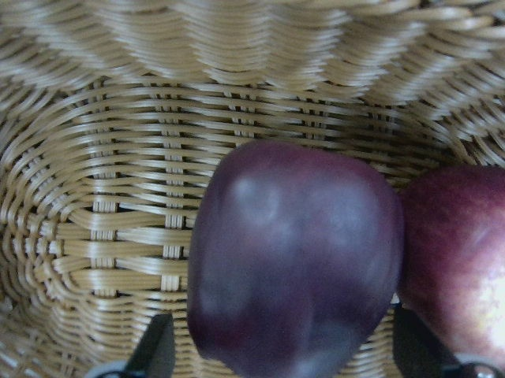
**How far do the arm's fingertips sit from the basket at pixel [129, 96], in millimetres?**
120 mm

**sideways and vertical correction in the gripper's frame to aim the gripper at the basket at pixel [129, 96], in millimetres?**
left: 68 mm / up: 98 mm

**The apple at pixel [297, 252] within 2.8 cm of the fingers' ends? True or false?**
false

